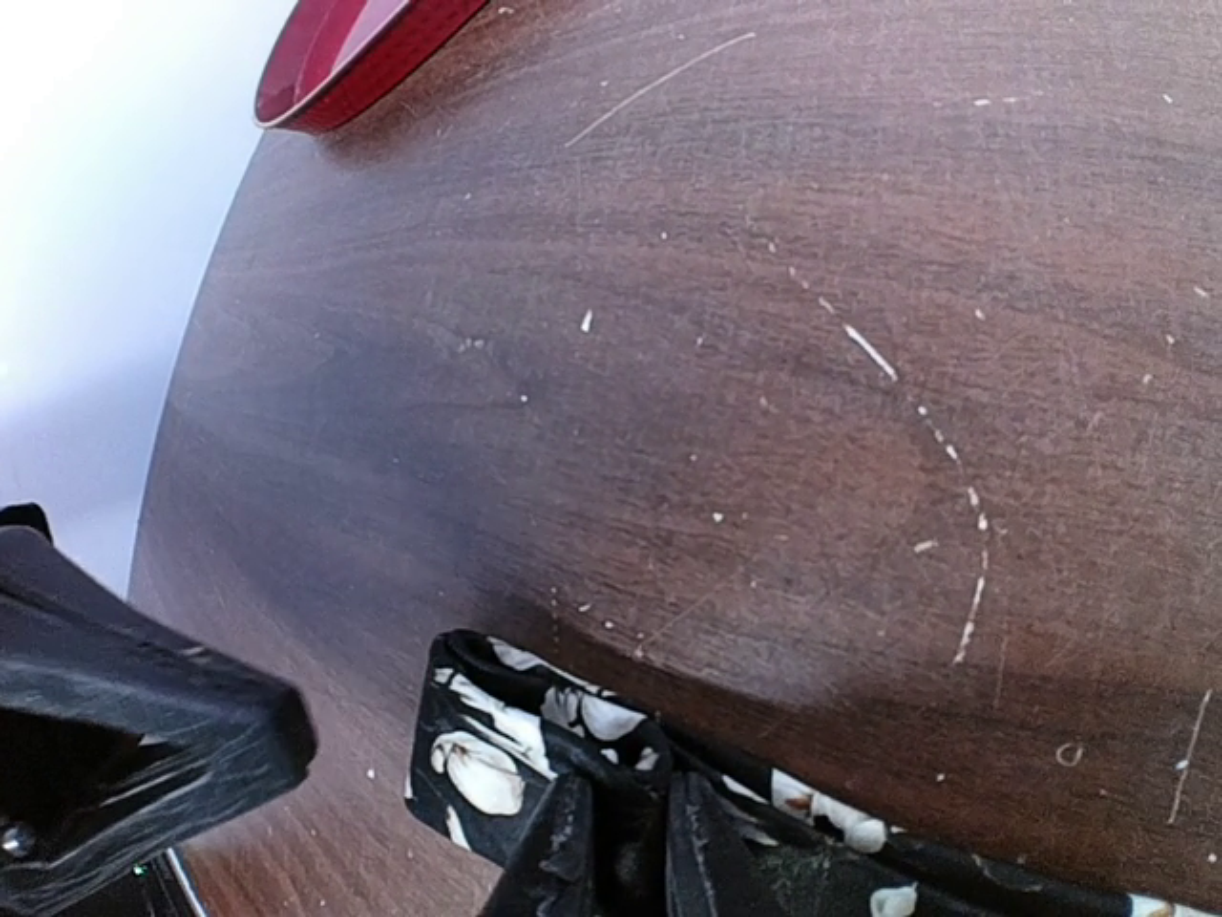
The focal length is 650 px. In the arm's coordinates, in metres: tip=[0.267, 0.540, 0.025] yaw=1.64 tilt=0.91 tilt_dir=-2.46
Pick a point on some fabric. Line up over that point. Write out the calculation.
Fabric: pixel (608, 812)
Where the gripper would land: (630, 803)
Offset right in the picture ~ 0.003 m
Offset up in the picture ~ 0.001 m
Picture right, in the arm's axes = (cos(yaw), sin(yaw)) = (cos(1.64), sin(1.64)) = (-0.069, 0.998)
Picture up, in the arm's axes = (-sin(yaw), cos(yaw)) = (-0.998, -0.069)
Move = offset right * picture right + offset up * picture up = 0.003 * (-0.069, 0.998) + 0.001 * (-0.998, -0.069) = (-0.001, 0.003) m
Target = tip + move = (0.267, 0.540) + (-0.001, 0.003) = (0.266, 0.543) m
Distance to move = sqrt((-0.001)**2 + 0.003**2) = 0.003 m
Lined up already (within 0.02 m)? 0.003 < 0.02, so yes
